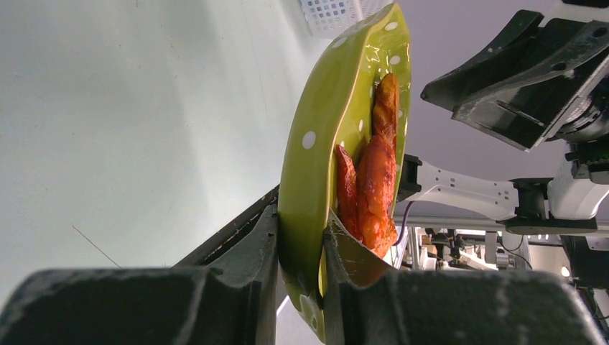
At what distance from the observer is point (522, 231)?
0.55 metres

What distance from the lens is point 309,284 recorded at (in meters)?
0.12

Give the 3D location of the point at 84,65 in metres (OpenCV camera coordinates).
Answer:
(-0.157, -0.076, 0.216)

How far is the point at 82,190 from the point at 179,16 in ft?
0.60

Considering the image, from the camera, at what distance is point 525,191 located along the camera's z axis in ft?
1.76

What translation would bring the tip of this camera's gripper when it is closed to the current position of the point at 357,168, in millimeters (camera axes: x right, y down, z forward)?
(32, -22, 37)

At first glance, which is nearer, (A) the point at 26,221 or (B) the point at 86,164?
(A) the point at 26,221

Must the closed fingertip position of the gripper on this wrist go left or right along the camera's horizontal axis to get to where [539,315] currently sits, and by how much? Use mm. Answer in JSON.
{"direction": "right", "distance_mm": 25}

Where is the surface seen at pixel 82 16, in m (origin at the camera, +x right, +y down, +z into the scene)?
(-0.159, -0.110, 0.216)

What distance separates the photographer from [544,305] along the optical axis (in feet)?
0.10

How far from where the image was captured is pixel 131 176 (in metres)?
0.24

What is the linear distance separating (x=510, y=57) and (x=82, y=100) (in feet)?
1.12

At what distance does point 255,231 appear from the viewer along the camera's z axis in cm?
10.8

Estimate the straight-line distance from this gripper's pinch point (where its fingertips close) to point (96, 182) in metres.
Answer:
0.17

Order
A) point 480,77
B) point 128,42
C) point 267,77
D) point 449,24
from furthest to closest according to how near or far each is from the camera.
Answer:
point 449,24, point 267,77, point 480,77, point 128,42

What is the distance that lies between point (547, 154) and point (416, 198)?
42.1 cm

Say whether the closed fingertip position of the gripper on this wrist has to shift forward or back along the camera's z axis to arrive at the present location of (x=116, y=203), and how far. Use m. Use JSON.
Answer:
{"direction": "forward", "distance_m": 0.085}

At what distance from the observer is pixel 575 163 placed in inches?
13.72

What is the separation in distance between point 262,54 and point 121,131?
22.8cm

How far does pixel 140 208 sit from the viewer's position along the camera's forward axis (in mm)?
251

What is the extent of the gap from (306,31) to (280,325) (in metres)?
0.47

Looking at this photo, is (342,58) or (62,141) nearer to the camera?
(342,58)

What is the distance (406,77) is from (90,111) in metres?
0.23

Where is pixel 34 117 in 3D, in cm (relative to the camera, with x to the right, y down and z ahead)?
(-16.9, -3.5, 19.0)

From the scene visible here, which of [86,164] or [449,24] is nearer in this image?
[86,164]

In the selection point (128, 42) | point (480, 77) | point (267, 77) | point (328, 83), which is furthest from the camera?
point (267, 77)

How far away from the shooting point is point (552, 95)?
0.778 feet
